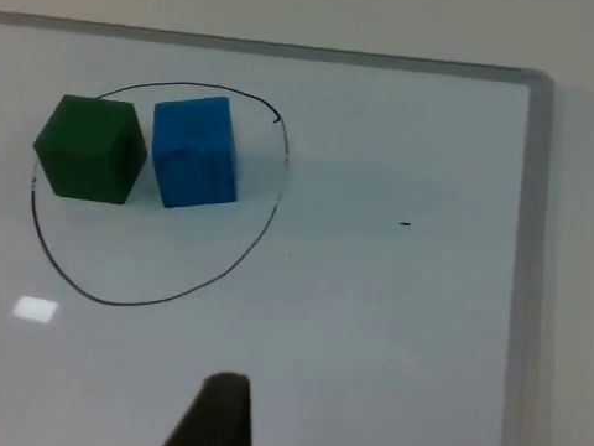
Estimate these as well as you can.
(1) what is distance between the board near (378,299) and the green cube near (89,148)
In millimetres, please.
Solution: Estimated: 203 mm.
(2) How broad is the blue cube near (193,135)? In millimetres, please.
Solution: 51 mm wide.
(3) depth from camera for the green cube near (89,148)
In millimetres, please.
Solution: Approximately 476 mm.
